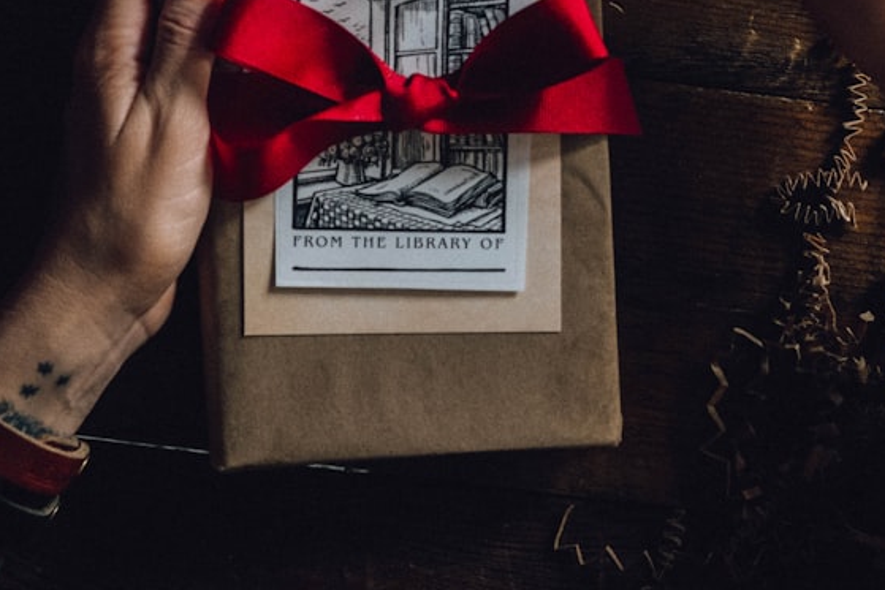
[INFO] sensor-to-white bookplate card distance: 0.496m
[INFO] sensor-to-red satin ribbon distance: 0.485m
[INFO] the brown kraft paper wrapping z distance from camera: 0.499m
